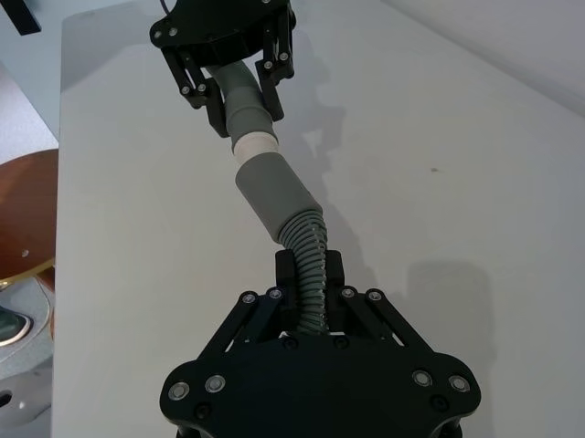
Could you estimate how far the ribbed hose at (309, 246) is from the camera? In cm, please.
17.0 cm.
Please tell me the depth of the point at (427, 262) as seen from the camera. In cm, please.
About 30.0 cm.
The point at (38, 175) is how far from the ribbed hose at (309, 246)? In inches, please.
Looks like 46.7 in.
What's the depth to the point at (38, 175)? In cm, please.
It's about 106.1 cm away.
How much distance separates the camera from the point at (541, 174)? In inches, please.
Roughly 13.1 in from the viewpoint.
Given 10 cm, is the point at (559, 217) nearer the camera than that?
No.
